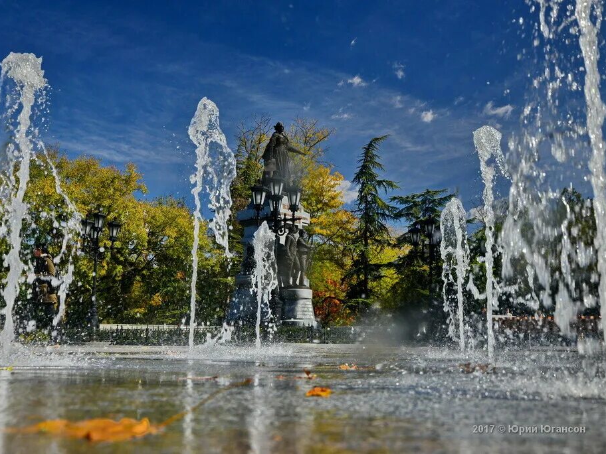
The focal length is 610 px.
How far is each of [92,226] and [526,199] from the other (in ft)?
79.5

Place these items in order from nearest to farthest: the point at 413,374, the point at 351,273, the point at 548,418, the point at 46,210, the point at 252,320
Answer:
the point at 548,418, the point at 413,374, the point at 252,320, the point at 46,210, the point at 351,273

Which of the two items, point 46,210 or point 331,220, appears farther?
point 331,220

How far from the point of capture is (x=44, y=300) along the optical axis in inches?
597

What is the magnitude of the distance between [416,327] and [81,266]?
16.8m

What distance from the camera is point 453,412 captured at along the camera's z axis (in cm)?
366

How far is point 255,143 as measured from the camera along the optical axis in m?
44.8

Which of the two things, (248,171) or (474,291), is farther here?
(248,171)

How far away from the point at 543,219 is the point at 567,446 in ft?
107

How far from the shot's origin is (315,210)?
3968cm

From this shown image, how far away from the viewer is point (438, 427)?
10.1 ft

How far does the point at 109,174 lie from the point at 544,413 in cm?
3449

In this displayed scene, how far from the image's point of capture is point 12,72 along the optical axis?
11341 mm

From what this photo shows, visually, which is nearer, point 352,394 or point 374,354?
point 352,394

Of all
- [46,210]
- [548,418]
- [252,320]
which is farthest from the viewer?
[46,210]

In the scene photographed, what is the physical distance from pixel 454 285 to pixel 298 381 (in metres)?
20.3

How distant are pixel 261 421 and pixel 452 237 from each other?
26.5 meters

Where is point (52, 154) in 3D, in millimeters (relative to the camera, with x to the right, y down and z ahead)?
(-15595, -4537, 38439)

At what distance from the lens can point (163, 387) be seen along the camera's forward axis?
209 inches

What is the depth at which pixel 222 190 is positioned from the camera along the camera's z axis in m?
37.5

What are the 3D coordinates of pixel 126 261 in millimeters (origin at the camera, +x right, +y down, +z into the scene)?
(-10113, 2001, 35268)

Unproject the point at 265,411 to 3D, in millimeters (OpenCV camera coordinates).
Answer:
(-227, 1119, 3714)

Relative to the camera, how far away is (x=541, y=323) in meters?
25.2
